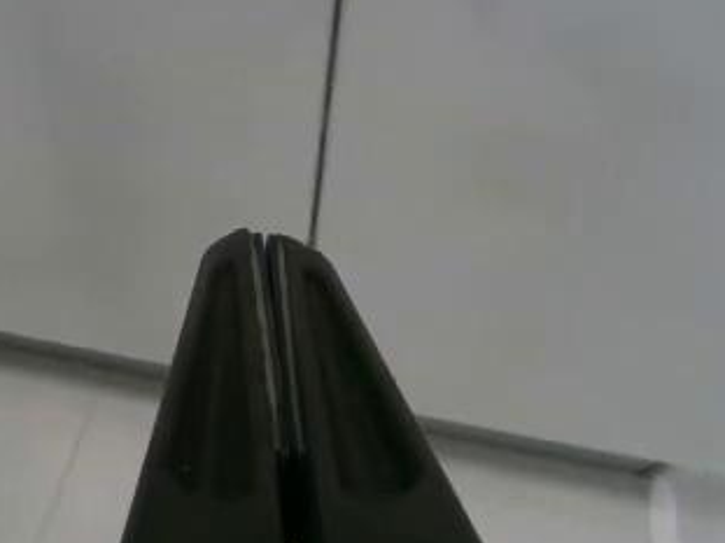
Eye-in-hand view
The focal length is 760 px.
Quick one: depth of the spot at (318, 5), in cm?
42.9 cm

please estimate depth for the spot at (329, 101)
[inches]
18.7 in

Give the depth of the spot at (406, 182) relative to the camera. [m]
0.517 m

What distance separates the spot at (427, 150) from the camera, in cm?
49.7 cm

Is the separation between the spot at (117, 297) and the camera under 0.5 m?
no

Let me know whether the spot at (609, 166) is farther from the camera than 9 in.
yes

